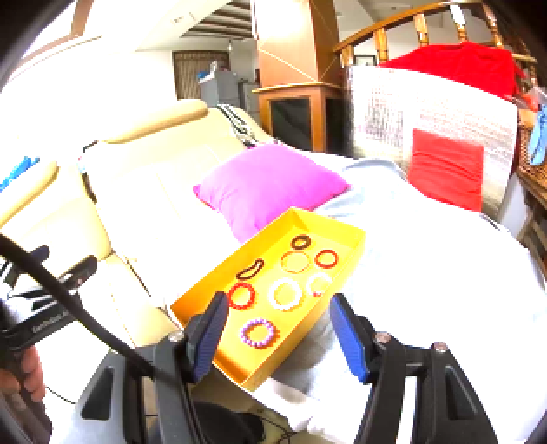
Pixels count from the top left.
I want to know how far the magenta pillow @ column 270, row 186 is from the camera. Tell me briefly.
Its depth is about 54.9 cm.
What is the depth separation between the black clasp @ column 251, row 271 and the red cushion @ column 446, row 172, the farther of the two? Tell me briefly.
I'd say 24.8 cm.
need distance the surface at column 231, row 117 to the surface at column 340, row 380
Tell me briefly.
My estimate is 116.5 cm.
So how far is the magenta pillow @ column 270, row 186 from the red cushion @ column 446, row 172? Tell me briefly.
Somewhere around 82.5 cm.
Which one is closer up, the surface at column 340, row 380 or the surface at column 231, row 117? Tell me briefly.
That would be the surface at column 340, row 380.
